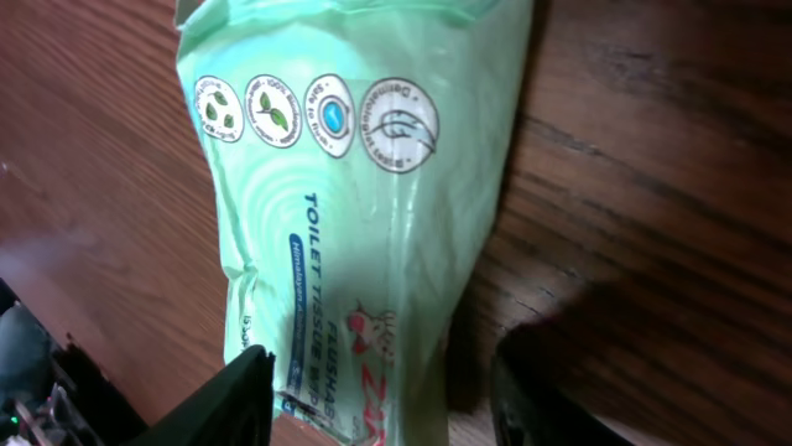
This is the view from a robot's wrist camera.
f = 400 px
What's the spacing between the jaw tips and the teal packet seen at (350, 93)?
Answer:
2.5 inches
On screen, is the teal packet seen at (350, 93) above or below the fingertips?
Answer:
above
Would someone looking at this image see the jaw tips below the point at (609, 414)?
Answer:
no
